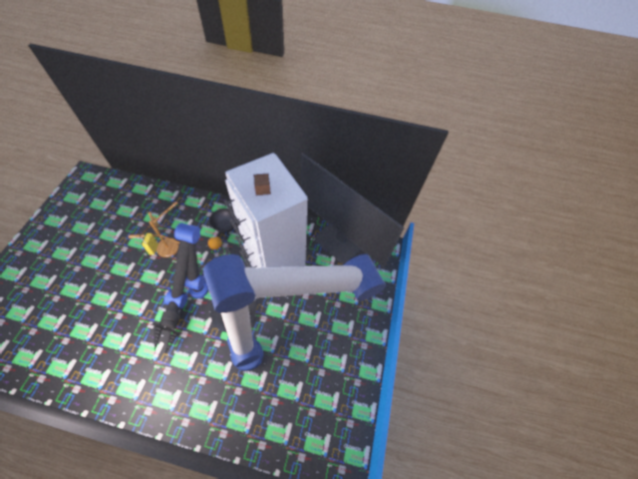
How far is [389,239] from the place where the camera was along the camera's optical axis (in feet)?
4.632

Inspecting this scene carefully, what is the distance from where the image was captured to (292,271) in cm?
91.1

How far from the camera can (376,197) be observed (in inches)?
71.55

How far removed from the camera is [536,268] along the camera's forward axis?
95.88 inches

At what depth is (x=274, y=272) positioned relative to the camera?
883 millimetres

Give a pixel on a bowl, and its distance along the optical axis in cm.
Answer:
(221, 220), 179.1 cm

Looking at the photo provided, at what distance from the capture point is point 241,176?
46.02 inches

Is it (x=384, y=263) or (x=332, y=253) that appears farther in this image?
(x=332, y=253)

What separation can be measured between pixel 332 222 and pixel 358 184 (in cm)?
26.7

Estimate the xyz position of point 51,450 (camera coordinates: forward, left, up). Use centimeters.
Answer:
(174.0, 137.6, -108.4)

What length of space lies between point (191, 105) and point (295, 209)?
875mm

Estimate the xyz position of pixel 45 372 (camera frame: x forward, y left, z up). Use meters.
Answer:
(1.375, 1.112, -0.541)

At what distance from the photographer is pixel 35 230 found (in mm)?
1709

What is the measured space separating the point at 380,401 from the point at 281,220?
0.841 m

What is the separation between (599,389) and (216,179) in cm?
262.4

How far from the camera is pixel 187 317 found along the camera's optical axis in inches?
59.80

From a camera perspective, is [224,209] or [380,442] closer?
[380,442]

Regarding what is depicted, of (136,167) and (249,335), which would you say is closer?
(249,335)

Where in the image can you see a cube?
(261, 184)

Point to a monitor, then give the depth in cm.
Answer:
(347,217), 153.5 cm
